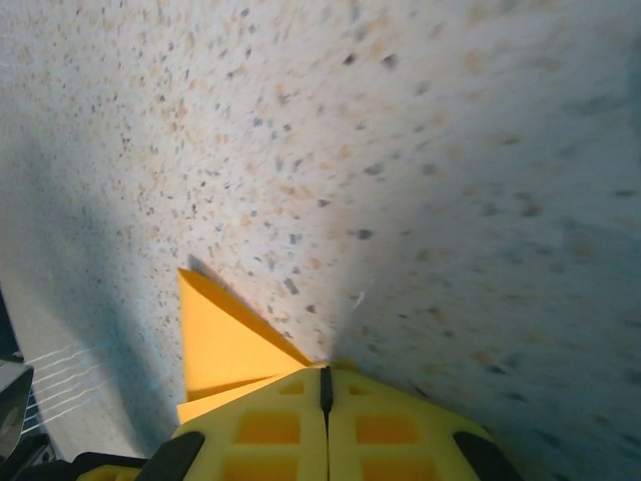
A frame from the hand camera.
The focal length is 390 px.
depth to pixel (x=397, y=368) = 8.1 centimetres
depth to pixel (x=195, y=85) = 10.4 centimetres
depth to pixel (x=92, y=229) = 19.6 centimetres
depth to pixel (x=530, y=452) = 6.5 centimetres
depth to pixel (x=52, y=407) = 47.9 centimetres
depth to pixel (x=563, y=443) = 6.1 centimetres
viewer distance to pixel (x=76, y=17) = 14.5 centimetres
